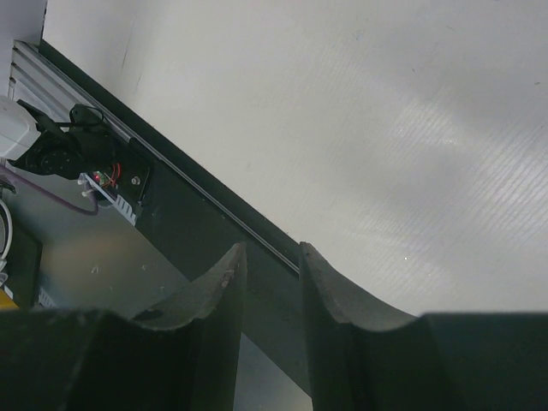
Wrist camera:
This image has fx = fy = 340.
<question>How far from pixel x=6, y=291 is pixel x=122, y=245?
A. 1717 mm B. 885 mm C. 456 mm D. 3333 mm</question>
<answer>C</answer>
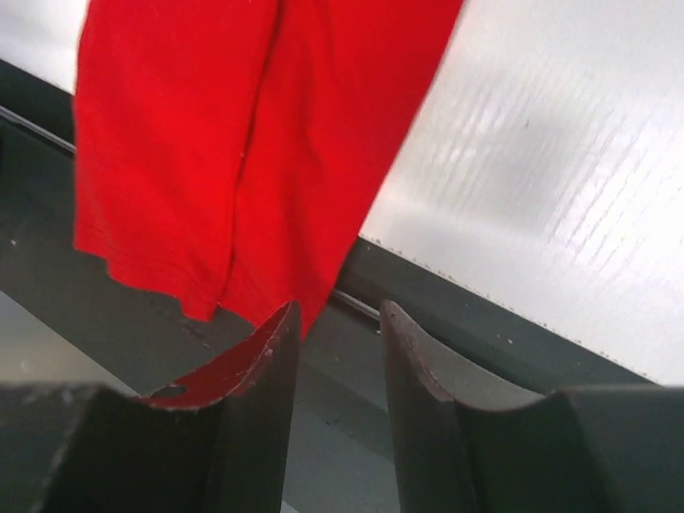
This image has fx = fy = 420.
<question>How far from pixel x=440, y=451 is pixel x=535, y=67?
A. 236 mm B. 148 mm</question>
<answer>B</answer>
